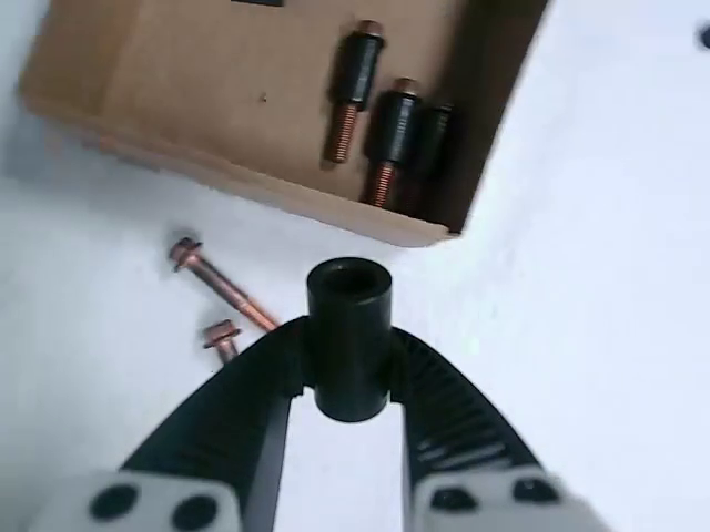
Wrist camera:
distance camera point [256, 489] 8.3 cm
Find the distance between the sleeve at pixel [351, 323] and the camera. 11.6 cm
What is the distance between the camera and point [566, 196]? 28.8 cm
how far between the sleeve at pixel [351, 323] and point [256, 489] 4.3 cm
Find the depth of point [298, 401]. 26.5 cm
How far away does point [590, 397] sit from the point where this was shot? 28.5 cm
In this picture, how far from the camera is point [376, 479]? 26.8 cm
